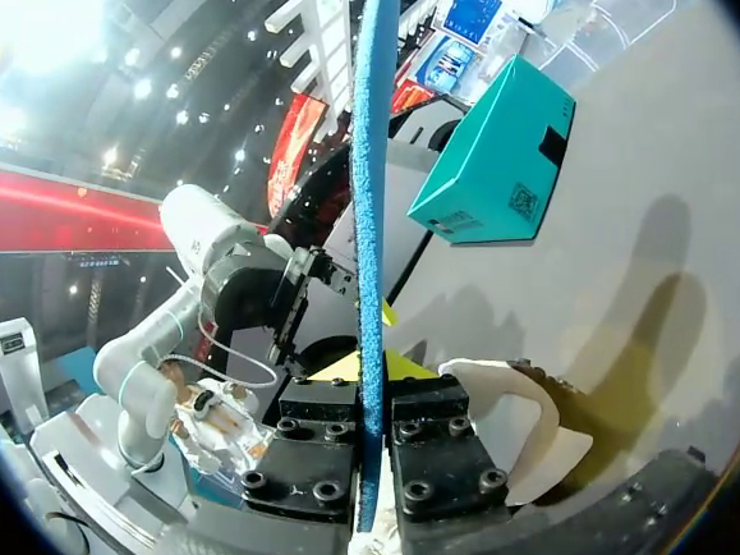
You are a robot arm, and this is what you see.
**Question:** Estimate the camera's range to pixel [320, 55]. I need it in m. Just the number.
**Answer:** 5.482

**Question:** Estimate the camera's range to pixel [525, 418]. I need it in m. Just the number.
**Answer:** 0.122

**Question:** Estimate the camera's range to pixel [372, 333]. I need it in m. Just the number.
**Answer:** 0.079

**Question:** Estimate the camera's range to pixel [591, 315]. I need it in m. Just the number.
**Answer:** 0.177

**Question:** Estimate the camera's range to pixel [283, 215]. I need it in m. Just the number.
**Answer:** 2.594

